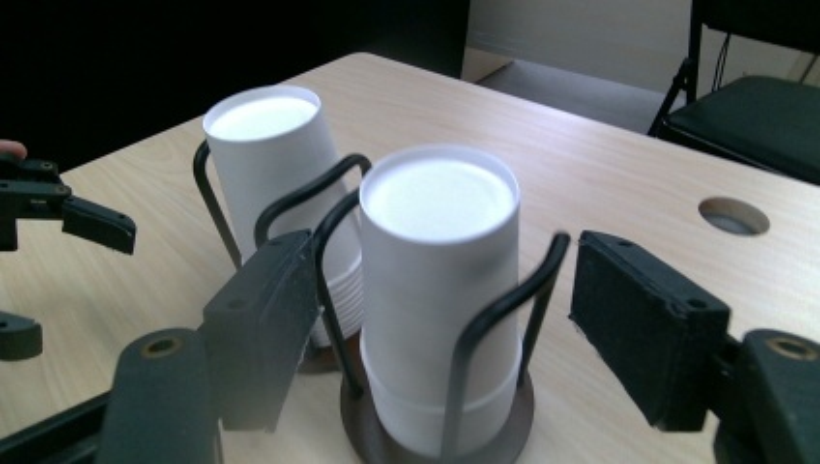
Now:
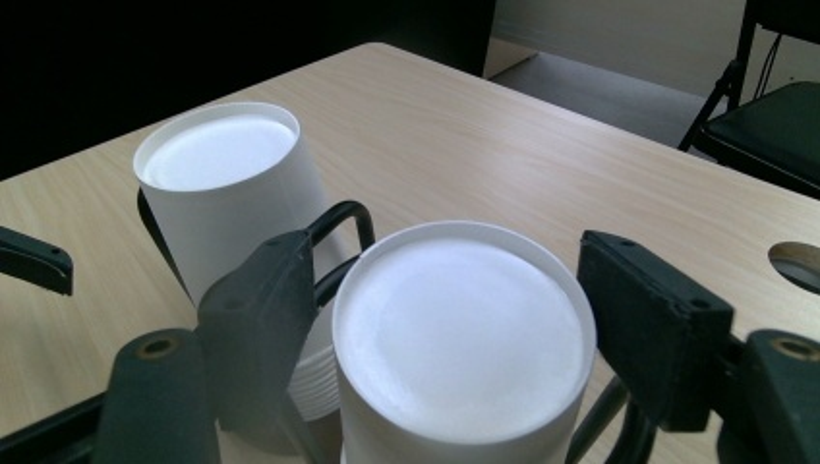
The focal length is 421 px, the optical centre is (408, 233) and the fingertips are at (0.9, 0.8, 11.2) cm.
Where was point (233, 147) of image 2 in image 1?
[271, 115]
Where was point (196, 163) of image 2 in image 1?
[245, 126]
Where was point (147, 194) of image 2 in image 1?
[212, 144]
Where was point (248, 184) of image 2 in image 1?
[285, 136]
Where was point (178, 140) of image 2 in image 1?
[229, 112]
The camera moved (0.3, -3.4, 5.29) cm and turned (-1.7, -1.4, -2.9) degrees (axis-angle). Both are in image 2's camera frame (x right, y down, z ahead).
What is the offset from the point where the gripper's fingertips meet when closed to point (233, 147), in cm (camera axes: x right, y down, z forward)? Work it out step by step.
In image 1: (271, 115)
Lens distortion: small
With the camera's turn undone = (271, 115) rotated by (1.7, 1.4, 2.9) degrees = (288, 96)
Shift in x = 288 - 233 = 55 px
Pixels from centre = 288 - 408 = -120 px
Depth = (focal length · move right - pixels from centre · move ahead) / shift = (421 · 0.3 - (-120) · 5.29) / 55 = (126.3 - (-634.8)) / 55 = 761.1 / 55 = 13.8 cm
Right of the camera = (x - centre x) · depth / focal length = (233 - 408) · 13.8 / 421 = -5.7 cm
Down from the camera = (y - centre y) · depth / focal length = (147 - 233) · 13.8 / 421 = -2.8 cm
Offset = (right, down, depth) - fingertips = (-5.7, -2.8, 13.8) - (0.9, 0.8, 11.2) = (-6.6, -3.6, 2.6) cm
Is that point where the fingertips would close? no
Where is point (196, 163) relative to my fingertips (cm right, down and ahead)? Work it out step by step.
In image 1: (245, 126)
Lens distortion: small
With the camera's turn undone = (245, 126) rotated by (1.7, 1.4, 2.9) degrees = (261, 106)
Shift in x = 261 - 196 = 65 px
Pixels from centre = 261 - 408 = -147 px
Depth = (focal length · move right - pixels from centre · move ahead) / shift = (421 · 0.3 - (-147) · 5.29) / 65 = (126.3 - (-777.63)) / 65 = 903.93 / 65 = 13.9 cm
Right of the camera = (x - centre x) · depth / focal length = (196 - 408) · 13.9 / 421 = -7.0 cm
Down from the camera = (y - centre y) · depth / focal length = (163 - 233) · 13.9 / 421 = -2.3 cm
Offset = (right, down, depth) - fingertips = (-7.0, -2.3, 13.9) - (0.9, 0.8, 11.2) = (-7.9, -3.1, 2.7) cm
Is that point where the fingertips would close? no
